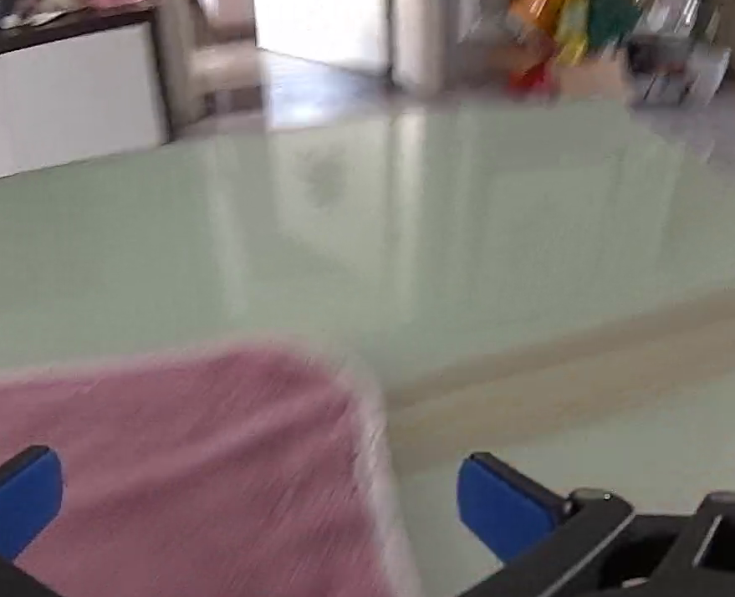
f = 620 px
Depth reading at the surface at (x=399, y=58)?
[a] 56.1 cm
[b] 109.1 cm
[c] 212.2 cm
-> [c] 212.2 cm
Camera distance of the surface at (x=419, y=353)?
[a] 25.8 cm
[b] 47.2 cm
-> [a] 25.8 cm
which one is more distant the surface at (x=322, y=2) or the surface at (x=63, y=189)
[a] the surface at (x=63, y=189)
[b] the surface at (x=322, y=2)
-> [b] the surface at (x=322, y=2)
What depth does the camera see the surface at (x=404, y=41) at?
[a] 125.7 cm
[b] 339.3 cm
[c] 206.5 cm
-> [c] 206.5 cm
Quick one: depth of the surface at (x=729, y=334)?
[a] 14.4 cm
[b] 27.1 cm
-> [b] 27.1 cm
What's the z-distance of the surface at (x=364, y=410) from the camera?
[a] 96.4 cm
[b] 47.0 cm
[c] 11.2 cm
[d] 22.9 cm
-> [d] 22.9 cm
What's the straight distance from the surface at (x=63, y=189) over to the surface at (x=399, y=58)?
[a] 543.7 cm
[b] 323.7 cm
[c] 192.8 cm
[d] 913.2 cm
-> [c] 192.8 cm
